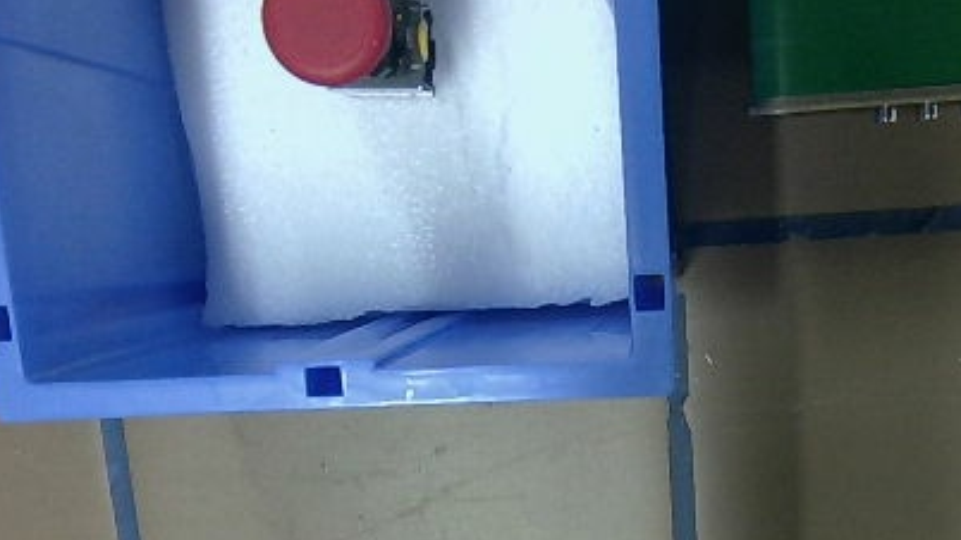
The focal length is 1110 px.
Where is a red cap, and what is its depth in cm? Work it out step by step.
Location: (326, 15)
Edges: (264, 17), (390, 17)
Span in pixels = 390 - 264 = 126 px
True span ≈ 3.8 cm
Depth = focal length × true span / span in pixels = 1110 × 3.8 / 126 = 33.5 cm
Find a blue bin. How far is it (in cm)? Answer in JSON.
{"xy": [87, 254], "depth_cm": 36.0}
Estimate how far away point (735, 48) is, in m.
0.428
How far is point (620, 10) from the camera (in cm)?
29.5
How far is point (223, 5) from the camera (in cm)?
40.3
